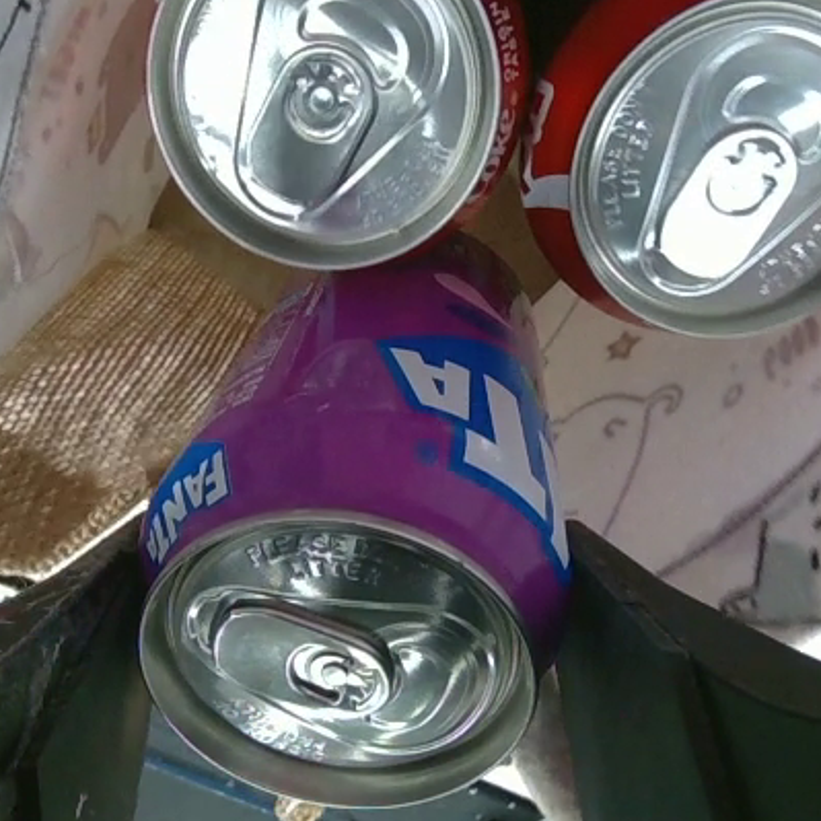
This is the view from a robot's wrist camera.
Prompt: what length is the purple can
[A] 358 mm
[B] 172 mm
[C] 83 mm
Response: C

Prompt: How wide does the hand have to open to take the purple can?
[A] 32 mm
[B] 58 mm
Response: B

Prompt: What distance separates the purple can from the camera?
[A] 33 mm
[B] 96 mm
[C] 56 mm
[D] 163 mm
Response: B

